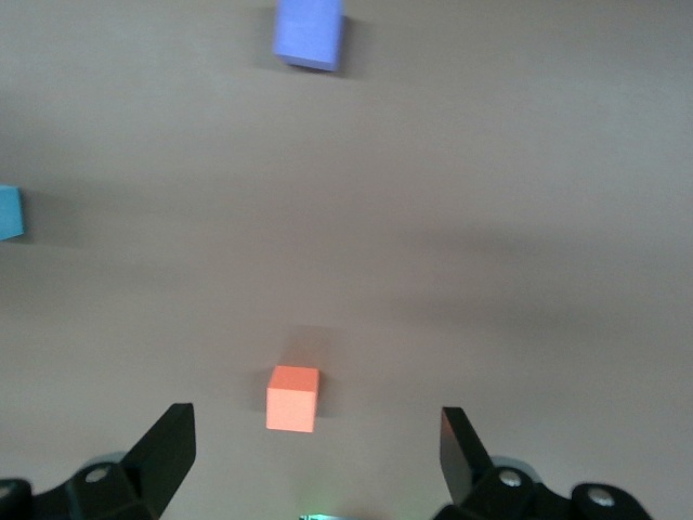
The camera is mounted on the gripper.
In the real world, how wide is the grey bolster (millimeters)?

can't see any grey bolster

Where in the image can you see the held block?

no held block in view

How wide is the orange block from the gripper's point of view (millimeters)?

66 millimeters

